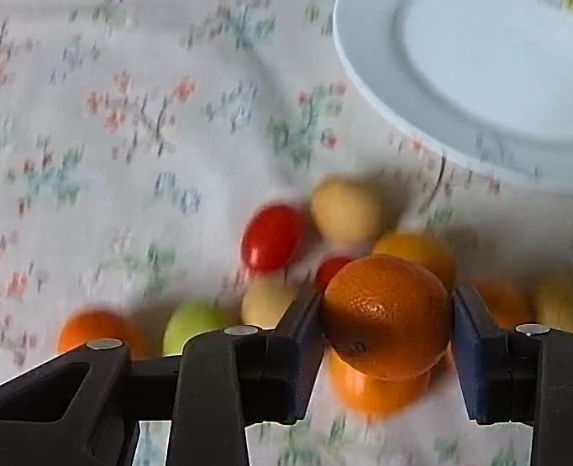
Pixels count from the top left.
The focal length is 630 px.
Tell me the distance from the camera to the point at (92,53). Measure in centimeters. Just the number.
31.1
Tell me the distance from the camera to the point at (7,10). Measure in centimeters. Just the number.
33.0
Tell me the distance from the camera to the point at (559,238). Measure in centimeters. Just the number.
23.7
